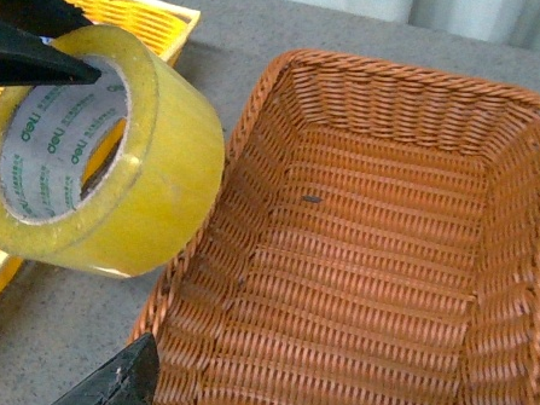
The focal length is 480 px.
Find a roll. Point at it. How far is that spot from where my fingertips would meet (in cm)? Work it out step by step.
Where the fingertips would meet: pixel (345, 345), depth ≈ 10.0 cm
Roll: pixel (47, 171), depth ≈ 24.3 cm
Ahead = object depth - fingertip depth = 24.3 - 10.0 = 14.3 cm
Right of the fingertips ≈ -14.0 cm
Down from the fingertips ≈ -5.6 cm
Distance = sqrt(ahead^2 + right^2 + down^2) = sqrt(14.3^2 + (-14.0)^2 + (-5.6)^2) = 20.8 cm
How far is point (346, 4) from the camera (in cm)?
54.6
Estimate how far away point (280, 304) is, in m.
0.346
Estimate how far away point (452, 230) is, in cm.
38.1
